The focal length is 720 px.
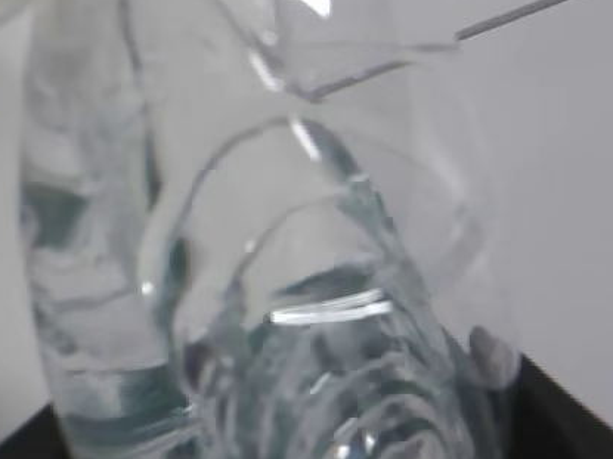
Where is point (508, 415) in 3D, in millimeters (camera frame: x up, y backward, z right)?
(-25, -98, 27)

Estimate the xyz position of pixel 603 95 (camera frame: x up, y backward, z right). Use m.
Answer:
(0.068, -0.366, 0.150)

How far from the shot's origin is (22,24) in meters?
0.31

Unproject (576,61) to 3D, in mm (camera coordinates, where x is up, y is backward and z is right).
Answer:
(88, -377, 141)

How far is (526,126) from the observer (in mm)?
374

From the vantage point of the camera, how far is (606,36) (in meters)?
0.38

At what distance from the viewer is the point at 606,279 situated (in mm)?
331

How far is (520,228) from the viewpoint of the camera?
1.170 feet

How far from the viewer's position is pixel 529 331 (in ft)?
1.11

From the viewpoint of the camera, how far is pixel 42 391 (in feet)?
0.86

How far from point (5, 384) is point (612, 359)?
0.25m

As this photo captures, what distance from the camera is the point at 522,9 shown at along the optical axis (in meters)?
0.40

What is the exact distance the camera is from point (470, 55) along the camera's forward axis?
39.7cm

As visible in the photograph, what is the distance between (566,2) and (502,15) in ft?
0.11
